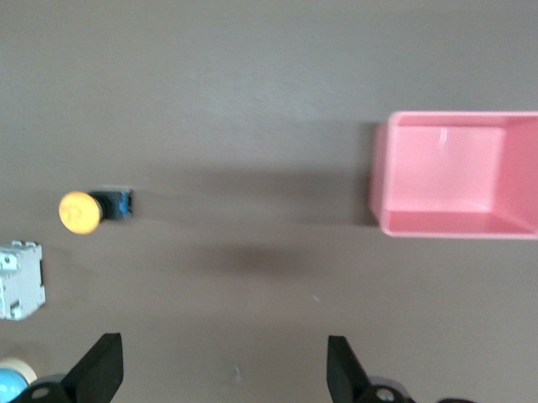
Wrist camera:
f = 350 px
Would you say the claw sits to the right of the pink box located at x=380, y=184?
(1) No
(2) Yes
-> (1) No
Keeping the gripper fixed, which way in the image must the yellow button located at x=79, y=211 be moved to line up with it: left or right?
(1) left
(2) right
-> (2) right
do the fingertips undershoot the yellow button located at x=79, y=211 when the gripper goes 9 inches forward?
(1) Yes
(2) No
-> (2) No
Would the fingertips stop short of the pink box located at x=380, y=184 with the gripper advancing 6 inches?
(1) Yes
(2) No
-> (1) Yes
